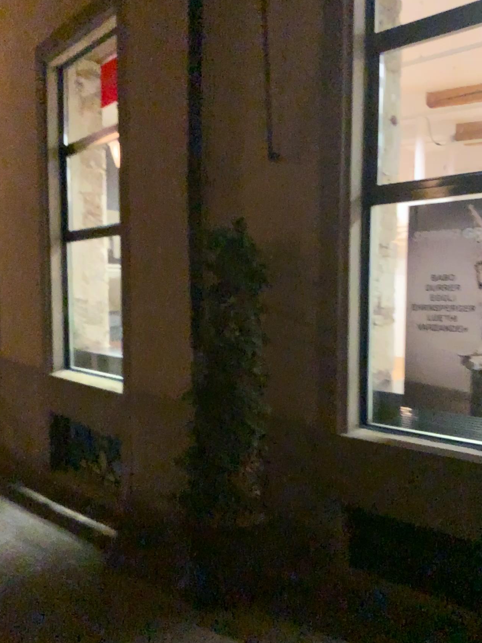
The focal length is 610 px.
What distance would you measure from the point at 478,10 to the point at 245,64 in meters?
1.41

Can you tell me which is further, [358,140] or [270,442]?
[270,442]

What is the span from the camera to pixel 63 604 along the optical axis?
3.45 meters

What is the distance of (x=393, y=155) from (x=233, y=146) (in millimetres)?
1058

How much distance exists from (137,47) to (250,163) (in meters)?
1.57

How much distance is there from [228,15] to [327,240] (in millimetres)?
1683

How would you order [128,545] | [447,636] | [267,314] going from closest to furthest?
[447,636] < [267,314] < [128,545]

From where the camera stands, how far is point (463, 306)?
3.19 meters

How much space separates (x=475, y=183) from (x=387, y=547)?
2024mm

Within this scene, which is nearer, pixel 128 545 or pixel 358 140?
pixel 358 140

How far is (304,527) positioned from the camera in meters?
3.59

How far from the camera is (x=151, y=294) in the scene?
4590 mm

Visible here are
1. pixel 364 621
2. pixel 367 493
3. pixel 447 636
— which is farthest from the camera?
pixel 367 493

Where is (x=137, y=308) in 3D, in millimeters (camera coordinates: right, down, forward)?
(-804, -96, 4732)

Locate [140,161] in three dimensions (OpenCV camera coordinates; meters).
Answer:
(-0.77, -1.22, 4.65)

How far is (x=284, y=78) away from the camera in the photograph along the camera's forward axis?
3653mm

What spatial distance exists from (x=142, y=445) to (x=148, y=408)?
11.6 inches

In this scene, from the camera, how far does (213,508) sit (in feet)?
11.0

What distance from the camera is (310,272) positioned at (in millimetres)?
3606

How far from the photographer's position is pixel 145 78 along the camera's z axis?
457 cm

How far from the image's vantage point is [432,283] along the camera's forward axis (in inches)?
130

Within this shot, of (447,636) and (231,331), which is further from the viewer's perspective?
(231,331)

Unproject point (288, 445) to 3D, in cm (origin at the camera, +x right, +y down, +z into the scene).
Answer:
(28, 75, 370)
